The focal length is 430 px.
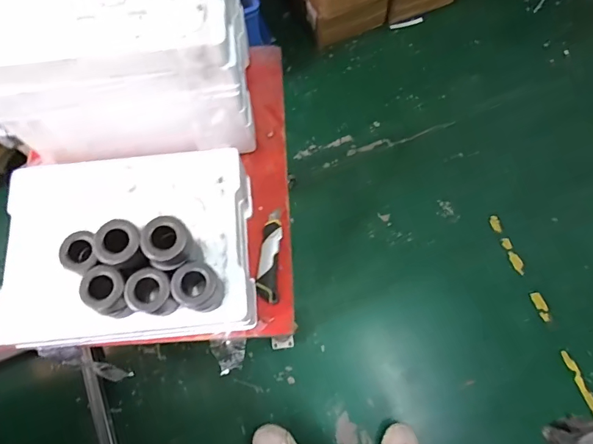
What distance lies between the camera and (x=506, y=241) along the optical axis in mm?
1433

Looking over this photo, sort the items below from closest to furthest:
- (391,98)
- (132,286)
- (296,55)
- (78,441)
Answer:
1. (132,286)
2. (78,441)
3. (391,98)
4. (296,55)

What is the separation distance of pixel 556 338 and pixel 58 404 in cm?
152.5

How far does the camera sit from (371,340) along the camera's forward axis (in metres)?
1.374

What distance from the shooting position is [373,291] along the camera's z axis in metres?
1.422

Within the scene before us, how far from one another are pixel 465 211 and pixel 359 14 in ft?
2.697

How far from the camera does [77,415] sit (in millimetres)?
1247

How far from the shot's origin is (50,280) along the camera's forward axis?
69.2 centimetres

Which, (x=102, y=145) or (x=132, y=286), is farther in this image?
(x=102, y=145)

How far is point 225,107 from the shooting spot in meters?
0.666

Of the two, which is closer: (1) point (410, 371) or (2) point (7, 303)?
(2) point (7, 303)

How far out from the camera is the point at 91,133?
2.273ft

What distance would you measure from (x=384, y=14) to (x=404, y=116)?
42.6 centimetres

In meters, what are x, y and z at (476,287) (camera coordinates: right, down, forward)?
(0.579, 0.211, 1.370)

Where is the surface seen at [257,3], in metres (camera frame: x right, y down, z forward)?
(-0.128, -0.710, 1.380)

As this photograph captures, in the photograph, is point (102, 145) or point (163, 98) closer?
point (163, 98)

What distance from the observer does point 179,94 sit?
637 mm

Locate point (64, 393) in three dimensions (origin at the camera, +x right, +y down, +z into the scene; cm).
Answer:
(-68.6, 50.9, 126.0)

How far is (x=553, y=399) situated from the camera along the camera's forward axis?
1230 millimetres

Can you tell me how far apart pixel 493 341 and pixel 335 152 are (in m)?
0.830

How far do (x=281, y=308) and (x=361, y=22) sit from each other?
131.9cm

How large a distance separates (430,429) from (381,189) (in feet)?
2.538

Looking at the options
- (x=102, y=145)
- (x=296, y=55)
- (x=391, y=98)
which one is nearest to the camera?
(x=102, y=145)
